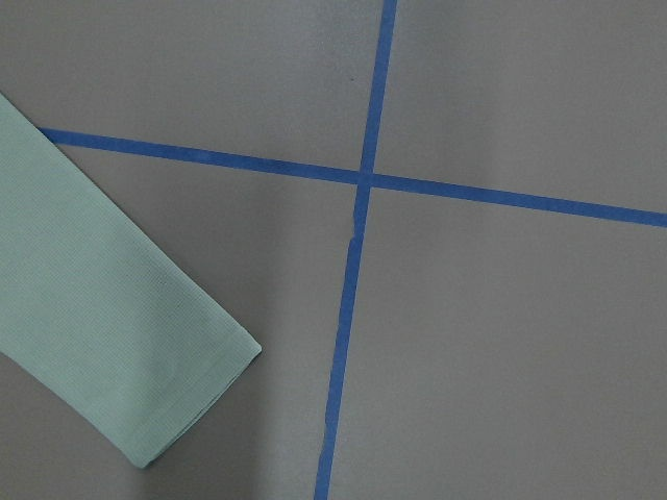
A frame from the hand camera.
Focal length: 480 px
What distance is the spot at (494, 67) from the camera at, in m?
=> Maybe 0.359 m.
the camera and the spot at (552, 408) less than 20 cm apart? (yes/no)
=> no
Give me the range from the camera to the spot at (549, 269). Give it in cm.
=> Somewhere near 35.9 cm.
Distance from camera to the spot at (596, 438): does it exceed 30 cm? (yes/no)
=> yes
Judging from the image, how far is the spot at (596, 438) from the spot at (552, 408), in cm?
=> Straight line: 4.0 cm.
